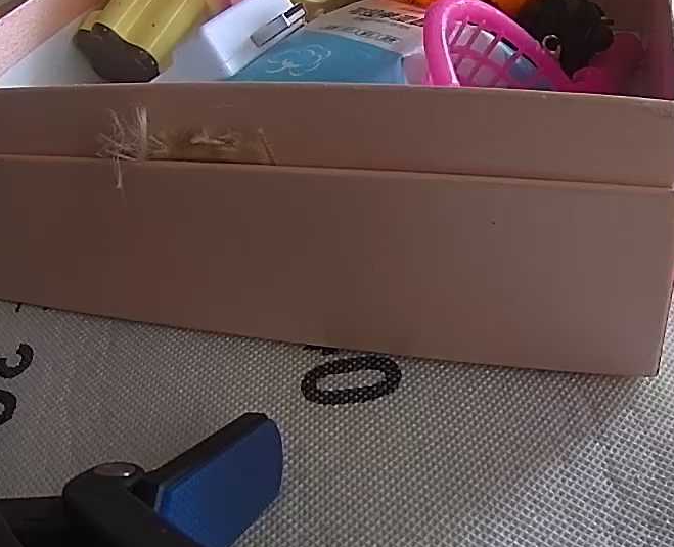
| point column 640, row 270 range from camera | 136 millimetres |
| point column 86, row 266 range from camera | 192 millimetres |
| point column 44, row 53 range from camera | 235 millimetres |
